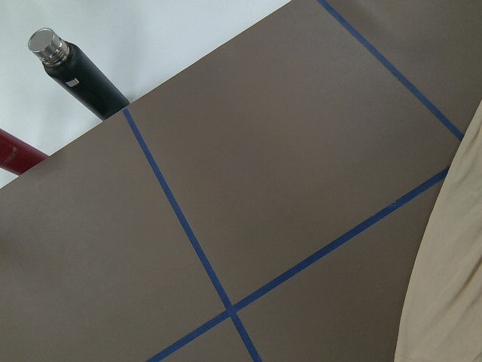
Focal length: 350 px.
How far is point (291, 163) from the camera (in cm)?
53.3
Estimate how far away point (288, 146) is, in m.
0.544
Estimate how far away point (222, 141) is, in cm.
57.2
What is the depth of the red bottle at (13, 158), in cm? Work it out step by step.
Actual size ≈ 5.8 cm
Opposite edges: (8, 169), (24, 142)
Size in the image = √((24 − 8)² + (169 − 142)²) = 31 px
Depth = focal length × actual size ÷ size in the image = 350 × 5.8 ÷ 31 = 65.5 cm
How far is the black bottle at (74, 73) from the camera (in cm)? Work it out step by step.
Actual size ≈ 6.8 cm
Opposite edges: (62, 87), (89, 59)
Size in the image = √((89 − 62)² + (87 − 59)²) = 39 px
Depth = focal length × actual size ÷ size in the image = 350 × 6.8 ÷ 39 = 61.0 cm
